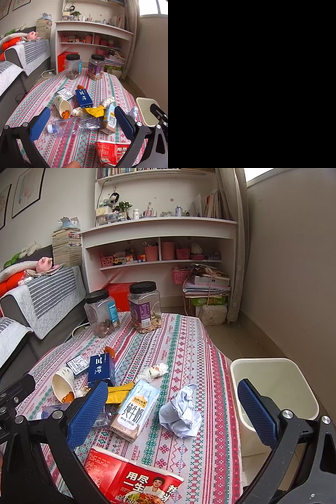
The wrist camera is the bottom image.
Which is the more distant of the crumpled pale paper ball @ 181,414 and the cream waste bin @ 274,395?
The cream waste bin is farther.

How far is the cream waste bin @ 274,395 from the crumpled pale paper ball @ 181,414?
It's about 40.2 cm.

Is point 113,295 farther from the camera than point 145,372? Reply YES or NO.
YES

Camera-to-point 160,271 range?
The depth is 131.3 cm.

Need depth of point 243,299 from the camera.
Its depth is about 108.0 cm.

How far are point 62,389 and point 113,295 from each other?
The distance is about 85.6 cm.

